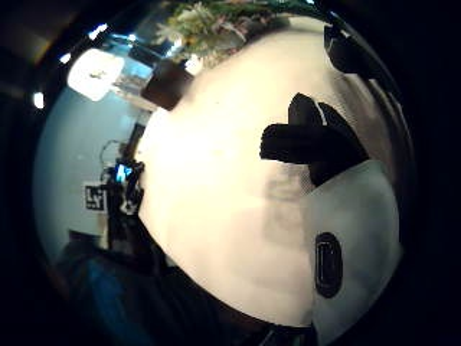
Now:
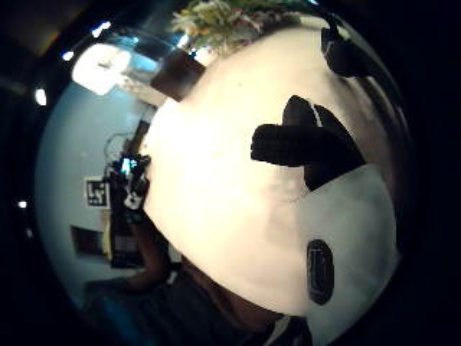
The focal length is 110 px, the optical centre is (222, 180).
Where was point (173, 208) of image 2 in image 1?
[165, 215]
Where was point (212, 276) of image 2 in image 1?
[199, 276]
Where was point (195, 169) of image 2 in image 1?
[181, 180]
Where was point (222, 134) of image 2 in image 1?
[203, 149]
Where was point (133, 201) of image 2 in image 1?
[128, 207]
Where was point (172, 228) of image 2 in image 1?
[164, 233]
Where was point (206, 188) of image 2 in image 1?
[191, 198]
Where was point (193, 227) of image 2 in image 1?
[181, 232]
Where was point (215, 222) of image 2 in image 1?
[198, 229]
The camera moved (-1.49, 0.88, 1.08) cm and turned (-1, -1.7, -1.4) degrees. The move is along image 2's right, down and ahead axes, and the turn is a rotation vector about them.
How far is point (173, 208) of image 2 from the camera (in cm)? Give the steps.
In image 1: (165, 215)
Lens distortion: too large to triangulate
Depth ≈ 14.3 cm
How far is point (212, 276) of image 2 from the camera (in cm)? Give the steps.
In image 1: (199, 276)
Lens distortion: too large to triangulate
Depth ≈ 8.4 cm
